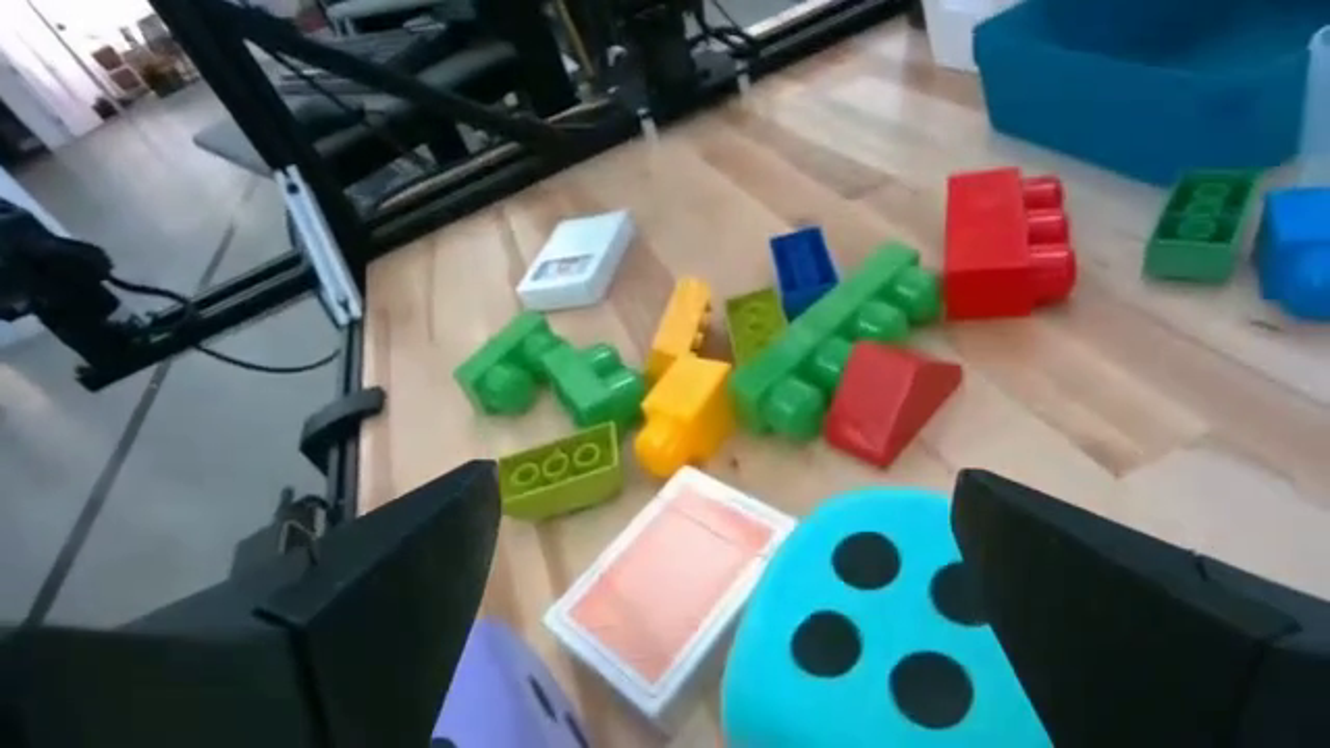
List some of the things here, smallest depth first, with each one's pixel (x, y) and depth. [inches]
blue toy block: [865, 626], 6.4 in
purple spotted toy: [501, 695], 7.2 in
white plastic box: [651, 611], 10.1 in
red toy block: [886, 395], 11.4 in
green toy block: [1198, 235], 12.1 in
green toy block: [786, 389], 12.2 in
yellow toy block: [688, 414], 12.3 in
blue plastic bin: [1229, 96], 12.4 in
green toy block: [582, 470], 12.8 in
red toy block: [1008, 252], 12.8 in
green toy block: [593, 385], 13.9 in
yellow toy block: [680, 331], 14.3 in
green toy block: [755, 321], 14.9 in
green toy block: [506, 375], 15.2 in
blue toy block: [803, 262], 15.4 in
white plastic box: [576, 266], 18.8 in

